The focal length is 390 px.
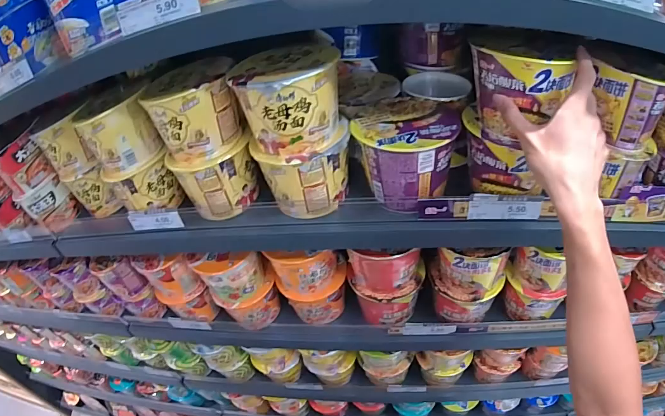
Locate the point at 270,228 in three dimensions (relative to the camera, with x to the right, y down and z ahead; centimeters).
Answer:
(-9.3, 3.0, 58.8)

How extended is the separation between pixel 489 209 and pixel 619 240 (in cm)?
26.4

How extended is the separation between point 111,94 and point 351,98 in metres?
0.372

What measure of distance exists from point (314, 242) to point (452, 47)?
38.5 centimetres

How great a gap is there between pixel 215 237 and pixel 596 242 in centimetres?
52.6

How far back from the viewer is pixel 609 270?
0.312 meters

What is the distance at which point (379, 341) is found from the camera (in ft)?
2.332

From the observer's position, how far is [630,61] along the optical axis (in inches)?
14.44

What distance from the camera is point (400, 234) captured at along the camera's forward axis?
21.93 inches

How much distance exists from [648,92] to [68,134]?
78.5cm

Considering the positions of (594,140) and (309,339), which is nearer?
(594,140)

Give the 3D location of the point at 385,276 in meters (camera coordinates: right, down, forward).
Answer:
(0.088, 0.114, 0.645)

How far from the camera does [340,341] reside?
720mm

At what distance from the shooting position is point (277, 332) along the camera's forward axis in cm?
73.5

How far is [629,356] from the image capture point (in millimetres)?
282

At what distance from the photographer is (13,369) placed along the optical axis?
4.403 feet

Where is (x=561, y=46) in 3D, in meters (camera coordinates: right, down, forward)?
(0.264, -0.204, 0.382)

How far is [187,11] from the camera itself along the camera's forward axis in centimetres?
34.2

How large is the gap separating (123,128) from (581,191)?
1.818 ft
